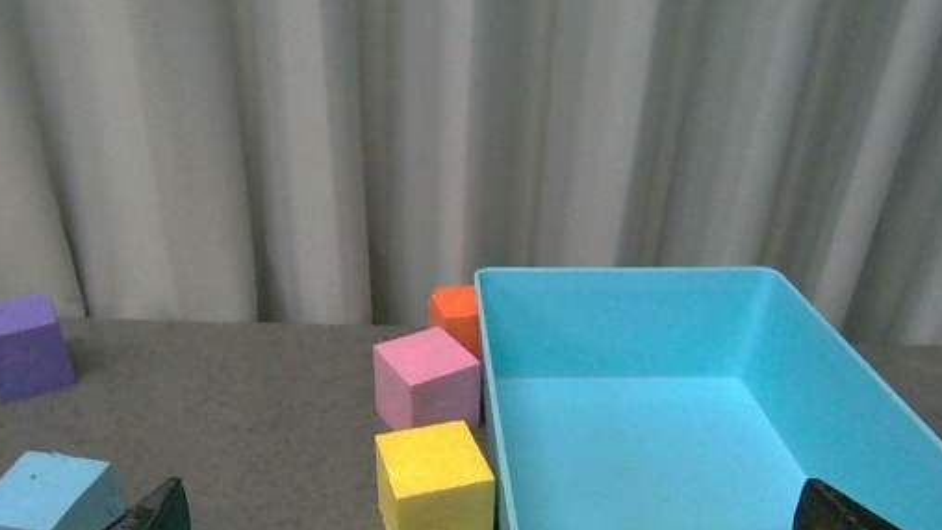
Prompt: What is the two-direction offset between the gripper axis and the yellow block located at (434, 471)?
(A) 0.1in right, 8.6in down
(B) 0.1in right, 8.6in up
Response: A

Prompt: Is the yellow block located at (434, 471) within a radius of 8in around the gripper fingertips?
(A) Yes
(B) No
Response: B

